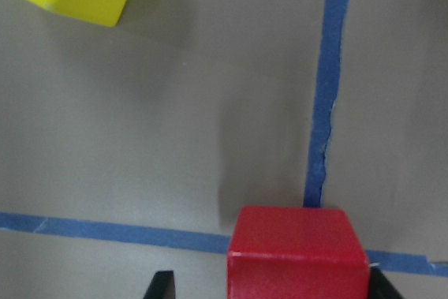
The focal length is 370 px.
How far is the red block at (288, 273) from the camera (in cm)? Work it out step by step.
True size ≈ 5.0 cm
Edge pixels: (227, 273), (369, 273)
Apparent size = 369 − 227 = 142 px
Depth = focal length × true size / apparent size = 370 × 5.0 / 142 = 13.0 cm
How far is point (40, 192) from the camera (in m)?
0.19
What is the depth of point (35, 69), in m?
0.18
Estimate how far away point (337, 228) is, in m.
0.15
